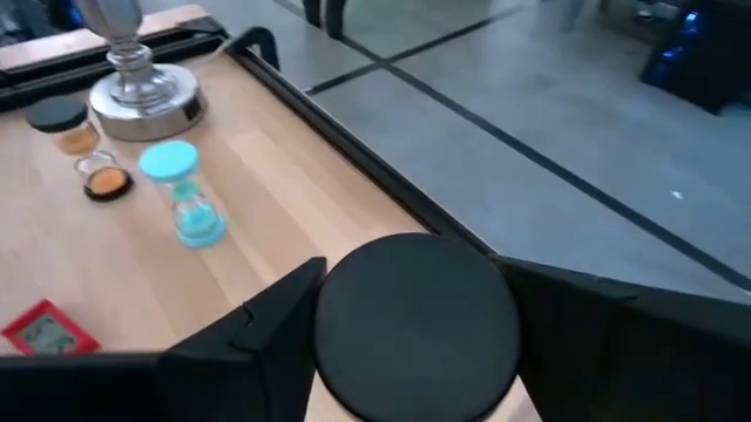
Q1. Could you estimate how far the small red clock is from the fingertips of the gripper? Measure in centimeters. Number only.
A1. 33.7

